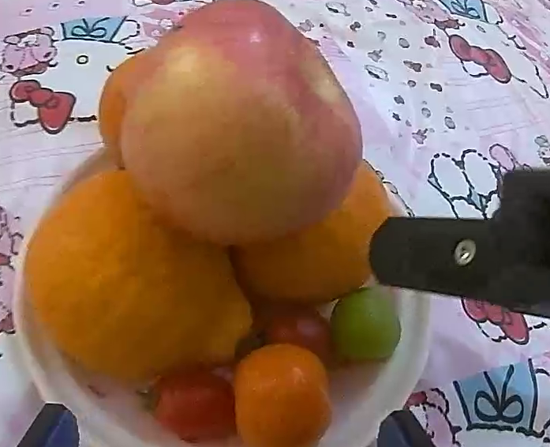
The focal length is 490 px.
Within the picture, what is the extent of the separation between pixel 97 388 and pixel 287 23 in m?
0.165

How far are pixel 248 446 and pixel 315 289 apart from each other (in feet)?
0.240

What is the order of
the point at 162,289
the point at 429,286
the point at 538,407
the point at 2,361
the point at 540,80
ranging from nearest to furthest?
1. the point at 429,286
2. the point at 162,289
3. the point at 2,361
4. the point at 538,407
5. the point at 540,80

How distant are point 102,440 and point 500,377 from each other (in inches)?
7.76

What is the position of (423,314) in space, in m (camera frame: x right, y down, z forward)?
(0.072, 0.042, 0.223)

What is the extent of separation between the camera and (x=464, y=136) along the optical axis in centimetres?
32.2

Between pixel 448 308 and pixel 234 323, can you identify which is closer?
pixel 234 323

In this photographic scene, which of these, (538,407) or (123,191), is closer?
(123,191)

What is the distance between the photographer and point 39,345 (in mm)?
188

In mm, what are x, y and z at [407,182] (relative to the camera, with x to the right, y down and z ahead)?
(83, -26, 296)

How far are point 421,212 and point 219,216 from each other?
17.6 cm

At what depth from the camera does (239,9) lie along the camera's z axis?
140mm

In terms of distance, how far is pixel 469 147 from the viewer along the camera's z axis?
1.043ft

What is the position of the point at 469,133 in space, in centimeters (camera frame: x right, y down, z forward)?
(13.8, -6.7, 32.3)

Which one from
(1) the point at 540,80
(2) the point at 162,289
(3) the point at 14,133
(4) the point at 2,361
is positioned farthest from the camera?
(1) the point at 540,80

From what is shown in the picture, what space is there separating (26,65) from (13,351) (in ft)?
0.697

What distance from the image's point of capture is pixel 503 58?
369 millimetres

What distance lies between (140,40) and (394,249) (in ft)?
0.924

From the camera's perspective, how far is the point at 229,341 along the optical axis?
19.7 cm

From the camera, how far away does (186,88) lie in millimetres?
128

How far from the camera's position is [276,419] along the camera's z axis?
169 millimetres

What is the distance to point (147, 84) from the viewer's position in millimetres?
136

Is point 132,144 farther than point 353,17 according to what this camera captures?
No
